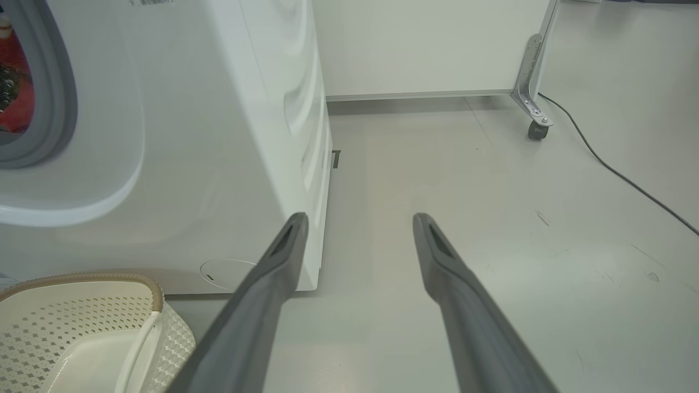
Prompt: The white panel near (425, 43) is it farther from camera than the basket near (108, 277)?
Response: Yes

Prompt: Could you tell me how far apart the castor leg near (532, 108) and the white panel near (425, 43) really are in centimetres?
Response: About 33.9cm

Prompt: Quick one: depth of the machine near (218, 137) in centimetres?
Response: About 22.5cm

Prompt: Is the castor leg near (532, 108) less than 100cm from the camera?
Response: Yes

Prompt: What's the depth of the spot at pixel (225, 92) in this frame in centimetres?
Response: About 19.9cm

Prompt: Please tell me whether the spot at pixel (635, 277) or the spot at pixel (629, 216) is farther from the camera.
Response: The spot at pixel (629, 216)

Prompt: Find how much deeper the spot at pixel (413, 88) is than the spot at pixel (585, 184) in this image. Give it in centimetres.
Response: About 18.8cm

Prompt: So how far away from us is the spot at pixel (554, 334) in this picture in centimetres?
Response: About 36.3cm

